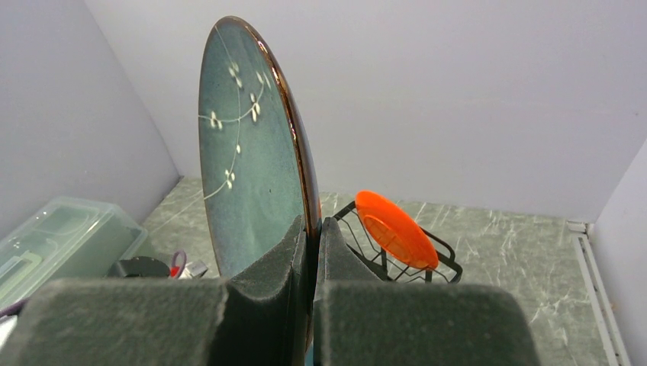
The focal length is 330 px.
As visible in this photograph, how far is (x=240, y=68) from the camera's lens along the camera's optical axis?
0.658 feet

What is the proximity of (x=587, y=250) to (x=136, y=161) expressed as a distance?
117.7cm

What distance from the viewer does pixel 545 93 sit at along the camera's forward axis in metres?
0.62

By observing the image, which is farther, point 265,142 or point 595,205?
point 595,205

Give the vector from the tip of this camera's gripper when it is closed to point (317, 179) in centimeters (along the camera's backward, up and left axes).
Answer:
(-79.2, 2.4, 2.8)

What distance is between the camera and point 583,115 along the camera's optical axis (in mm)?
626

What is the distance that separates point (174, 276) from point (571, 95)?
78.3cm

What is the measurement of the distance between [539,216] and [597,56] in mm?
385

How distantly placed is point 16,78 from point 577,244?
1243 millimetres

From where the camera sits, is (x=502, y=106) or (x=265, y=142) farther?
(x=502, y=106)

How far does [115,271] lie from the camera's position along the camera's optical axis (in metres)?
0.43

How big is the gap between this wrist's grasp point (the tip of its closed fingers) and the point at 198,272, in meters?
0.54

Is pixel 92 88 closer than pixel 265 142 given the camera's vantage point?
No

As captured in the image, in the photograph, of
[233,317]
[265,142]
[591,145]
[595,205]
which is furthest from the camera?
[595,205]

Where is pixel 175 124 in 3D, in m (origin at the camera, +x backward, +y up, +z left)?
(-0.971, 0.167, 0.455)

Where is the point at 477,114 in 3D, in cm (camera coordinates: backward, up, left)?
(-68.8, 13.9, -30.8)

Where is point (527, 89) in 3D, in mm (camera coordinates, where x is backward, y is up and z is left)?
(-626, 175, -378)

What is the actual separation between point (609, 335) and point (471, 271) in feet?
0.81

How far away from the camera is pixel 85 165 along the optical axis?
0.82m

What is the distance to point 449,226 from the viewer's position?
0.81 m

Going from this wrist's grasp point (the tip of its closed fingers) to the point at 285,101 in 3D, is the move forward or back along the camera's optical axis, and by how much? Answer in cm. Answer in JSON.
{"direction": "back", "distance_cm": 1.8}

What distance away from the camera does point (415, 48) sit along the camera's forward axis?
640 mm

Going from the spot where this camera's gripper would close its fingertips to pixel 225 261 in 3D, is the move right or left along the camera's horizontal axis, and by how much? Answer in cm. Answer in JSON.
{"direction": "left", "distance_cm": 7.9}

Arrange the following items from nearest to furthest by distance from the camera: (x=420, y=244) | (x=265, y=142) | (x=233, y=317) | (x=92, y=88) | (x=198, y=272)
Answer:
1. (x=233, y=317)
2. (x=265, y=142)
3. (x=420, y=244)
4. (x=198, y=272)
5. (x=92, y=88)

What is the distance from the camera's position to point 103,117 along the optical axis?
2.787 feet

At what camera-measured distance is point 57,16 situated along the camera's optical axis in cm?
72.7

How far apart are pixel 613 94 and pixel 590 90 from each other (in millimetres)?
37
